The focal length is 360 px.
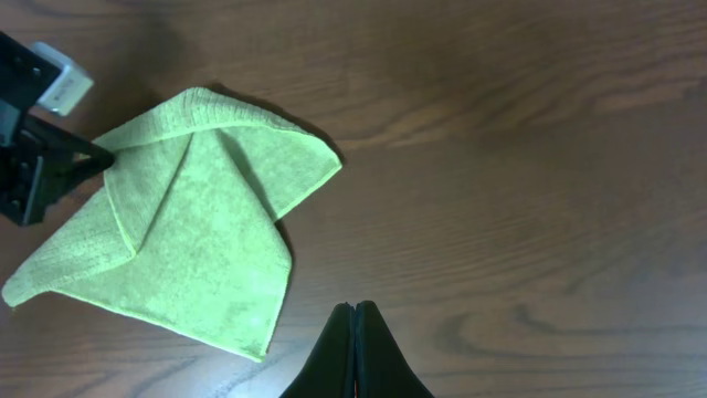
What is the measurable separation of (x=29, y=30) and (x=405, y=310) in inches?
20.78

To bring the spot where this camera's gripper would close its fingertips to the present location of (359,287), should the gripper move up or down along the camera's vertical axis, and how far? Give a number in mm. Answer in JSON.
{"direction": "down", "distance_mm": 57}

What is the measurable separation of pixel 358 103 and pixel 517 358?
1.006ft

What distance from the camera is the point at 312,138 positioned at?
36.7 centimetres

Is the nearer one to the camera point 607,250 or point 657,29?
point 607,250

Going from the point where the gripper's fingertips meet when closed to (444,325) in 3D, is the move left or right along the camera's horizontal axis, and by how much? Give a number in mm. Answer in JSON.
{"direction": "right", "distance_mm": 94}

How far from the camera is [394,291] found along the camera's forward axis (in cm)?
36.1

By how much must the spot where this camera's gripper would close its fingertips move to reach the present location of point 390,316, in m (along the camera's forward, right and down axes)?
(0.263, 0.040, 0.084)

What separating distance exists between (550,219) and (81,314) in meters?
0.493

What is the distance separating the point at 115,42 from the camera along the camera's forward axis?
0.408m

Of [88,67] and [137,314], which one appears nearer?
[137,314]

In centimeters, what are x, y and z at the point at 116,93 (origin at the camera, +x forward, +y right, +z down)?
(39.8, -26.2, -11.6)

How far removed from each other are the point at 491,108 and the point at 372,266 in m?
0.212

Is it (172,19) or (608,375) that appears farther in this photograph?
(172,19)

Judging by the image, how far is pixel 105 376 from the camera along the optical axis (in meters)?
0.354

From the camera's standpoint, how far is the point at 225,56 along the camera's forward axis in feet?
1.320

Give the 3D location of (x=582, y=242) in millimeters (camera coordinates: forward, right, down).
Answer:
(365, 238, 46)

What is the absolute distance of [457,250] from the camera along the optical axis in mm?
366

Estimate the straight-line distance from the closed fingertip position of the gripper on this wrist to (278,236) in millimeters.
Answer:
273

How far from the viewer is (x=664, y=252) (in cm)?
36.1

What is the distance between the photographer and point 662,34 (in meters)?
0.396

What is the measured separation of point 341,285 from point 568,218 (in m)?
0.244

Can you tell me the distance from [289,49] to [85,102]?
236mm

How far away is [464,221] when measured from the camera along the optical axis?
370 mm

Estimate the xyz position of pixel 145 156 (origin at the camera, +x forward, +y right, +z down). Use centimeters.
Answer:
(36.5, -21.0, -4.2)
